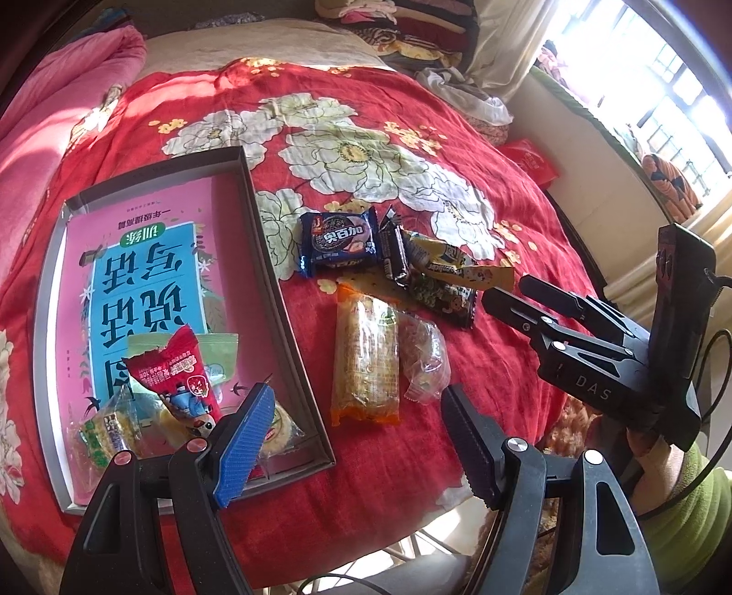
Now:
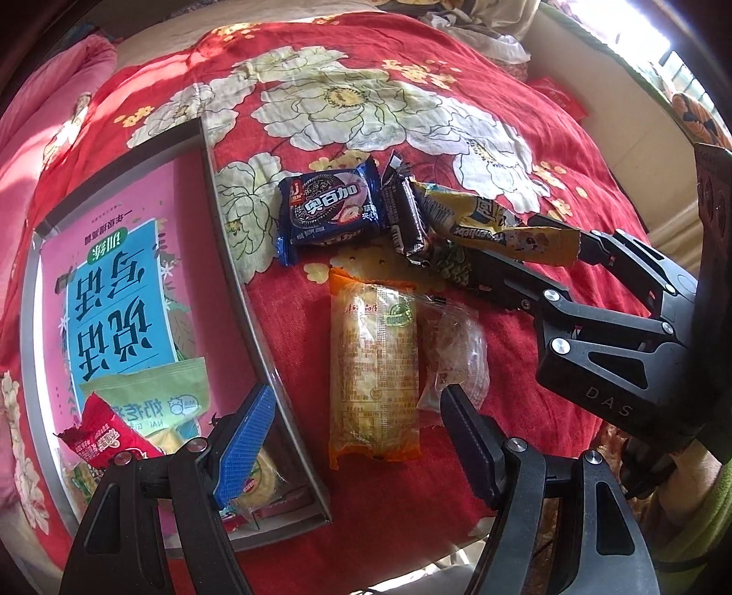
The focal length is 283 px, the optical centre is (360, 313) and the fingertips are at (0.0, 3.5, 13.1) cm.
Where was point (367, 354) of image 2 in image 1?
[364, 341]
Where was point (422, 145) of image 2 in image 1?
[410, 202]
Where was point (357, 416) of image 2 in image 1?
[357, 382]
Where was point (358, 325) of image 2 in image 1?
[360, 321]
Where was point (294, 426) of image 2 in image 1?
[309, 388]
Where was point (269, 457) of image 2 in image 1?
[288, 412]
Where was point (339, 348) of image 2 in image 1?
[344, 337]
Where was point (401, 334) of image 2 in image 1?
[388, 331]
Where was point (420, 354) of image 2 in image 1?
[400, 349]
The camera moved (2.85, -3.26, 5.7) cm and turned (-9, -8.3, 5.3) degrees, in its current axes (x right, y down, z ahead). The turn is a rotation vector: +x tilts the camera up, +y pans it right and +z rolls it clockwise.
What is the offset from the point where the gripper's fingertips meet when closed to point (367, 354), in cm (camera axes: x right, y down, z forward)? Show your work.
Match in image 1: (364, 341)
Lens distortion: small
With the camera's turn undone = (364, 341) rotated by (9, 8.3, -5.3) degrees = (406, 294)
Disparity in y = 294 - 354 = -60 px
Pixels from centre = 294 - 313 = -19 px
Depth = (focal length * move down - pixels from centre * move ahead) / disparity = (283 * (-3.26) - (-19) * 5.7) / (-60) = (-922.58 - (-108.3)) / (-60) = -814.28 / (-60) = 13.6 cm
Right of the camera = (x - centre x) * depth / focal length = (367 - 360) * 13.6 / 283 = 0.3 cm
Down from the camera = (y - centre y) * depth / focal length = (354 - 313) * 13.6 / 283 = 2.0 cm
Offset = (right, down, depth) - fingertips = (0.3, 2.0, 13.6) - (0.0, 3.5, 13.1) = (0.3, -1.5, 0.5) cm
Between the fingers? maybe
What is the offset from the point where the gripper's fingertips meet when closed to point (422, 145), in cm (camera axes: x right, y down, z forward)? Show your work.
Match in image 1: (410, 202)
Lens distortion: too large to triangulate
Depth by eye ~ 19.1 cm
Right of the camera ~ 5.0 cm
Down from the camera ~ -13.3 cm
Offset = (right, down, depth) - fingertips = (5.0, -13.3, 19.1) - (0.0, 3.5, 13.1) = (5.0, -16.8, 6.0) cm
Between the fingers? no
